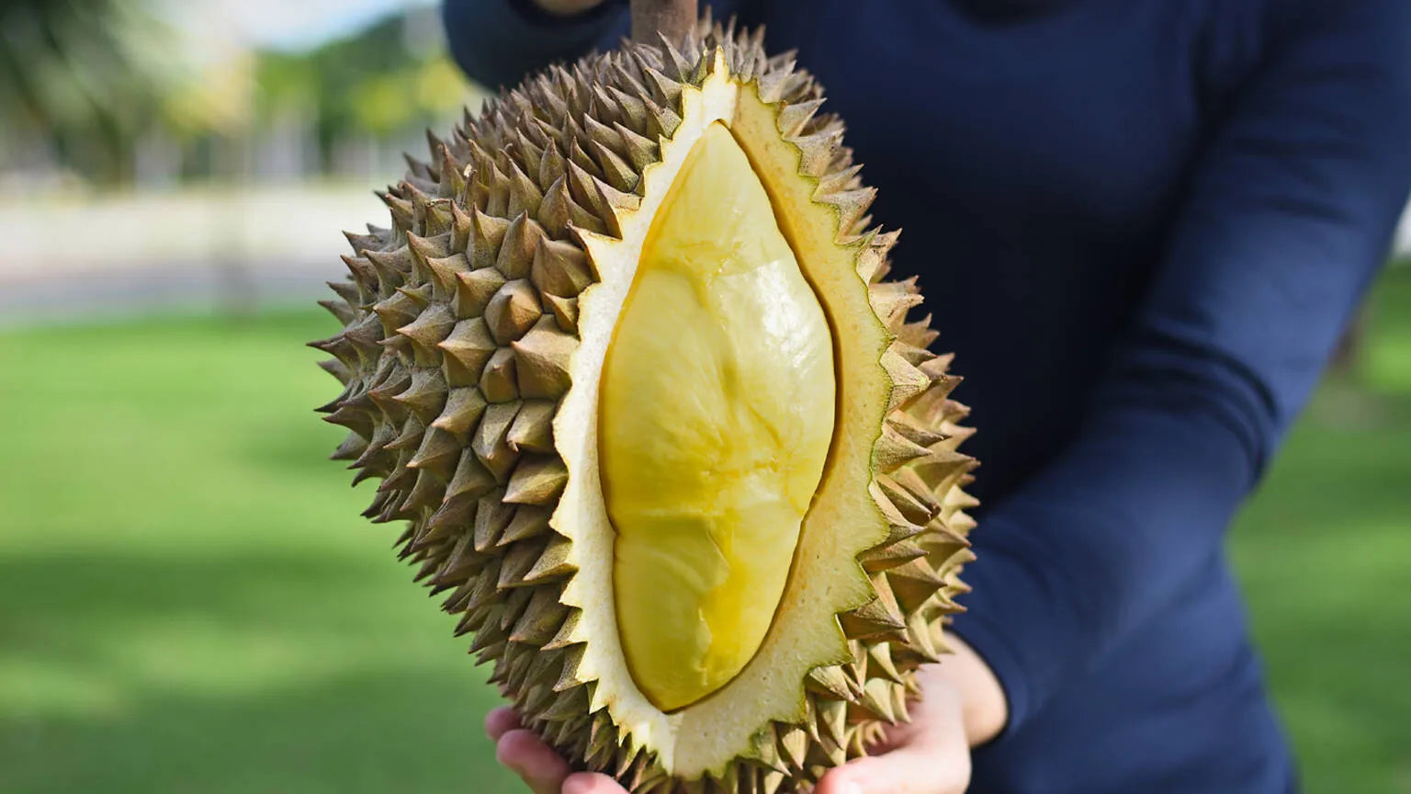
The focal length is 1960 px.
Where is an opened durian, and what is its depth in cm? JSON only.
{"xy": [663, 418], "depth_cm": 55.3}
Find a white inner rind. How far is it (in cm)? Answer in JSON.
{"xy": [839, 488], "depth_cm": 57.6}
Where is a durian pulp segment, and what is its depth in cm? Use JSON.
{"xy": [713, 428], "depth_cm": 55.3}
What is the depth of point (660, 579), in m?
0.567
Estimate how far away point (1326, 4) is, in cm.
74.0
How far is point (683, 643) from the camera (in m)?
0.570
